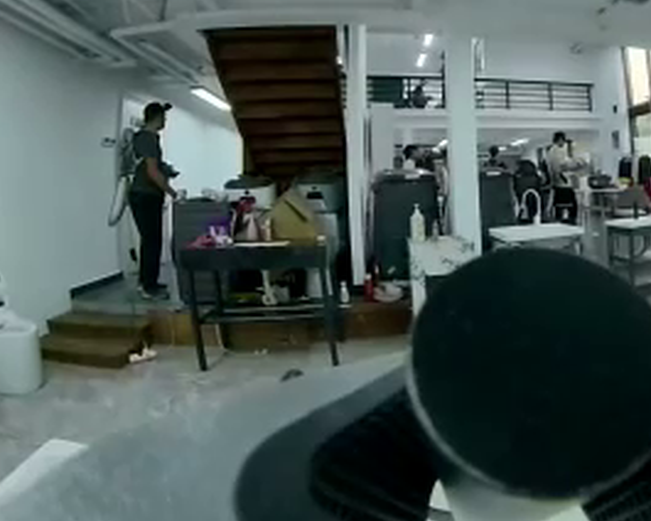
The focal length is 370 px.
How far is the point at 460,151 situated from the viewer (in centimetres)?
278.3

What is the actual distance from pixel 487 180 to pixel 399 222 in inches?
35.66

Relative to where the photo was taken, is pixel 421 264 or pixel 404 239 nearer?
pixel 421 264

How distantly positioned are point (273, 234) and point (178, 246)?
34.10 inches

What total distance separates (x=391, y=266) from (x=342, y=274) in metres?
0.474

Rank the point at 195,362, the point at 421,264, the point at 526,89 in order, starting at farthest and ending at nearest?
1. the point at 526,89
2. the point at 195,362
3. the point at 421,264

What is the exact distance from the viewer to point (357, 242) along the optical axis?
325.9cm

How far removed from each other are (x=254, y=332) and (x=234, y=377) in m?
0.525

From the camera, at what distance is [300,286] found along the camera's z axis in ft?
11.370

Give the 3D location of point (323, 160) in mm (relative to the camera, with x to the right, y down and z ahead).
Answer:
(-73, -1265, 4834)

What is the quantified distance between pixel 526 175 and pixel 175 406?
11.727 feet

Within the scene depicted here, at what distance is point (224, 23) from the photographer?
9.857 feet

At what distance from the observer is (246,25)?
3.028 metres

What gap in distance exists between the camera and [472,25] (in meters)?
2.571

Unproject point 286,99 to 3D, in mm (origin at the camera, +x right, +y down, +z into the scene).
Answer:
(-531, -1775, 4130)

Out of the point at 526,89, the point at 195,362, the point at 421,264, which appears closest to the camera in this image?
the point at 421,264

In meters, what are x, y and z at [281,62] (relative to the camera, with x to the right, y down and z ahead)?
(-0.580, -2.007, 3.702)

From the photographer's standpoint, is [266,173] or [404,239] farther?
[266,173]

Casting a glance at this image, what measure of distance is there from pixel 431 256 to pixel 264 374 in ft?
4.630

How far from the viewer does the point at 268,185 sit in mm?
4024

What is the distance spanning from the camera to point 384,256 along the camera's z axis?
326.1cm

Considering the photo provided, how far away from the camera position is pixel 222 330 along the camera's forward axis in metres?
3.241
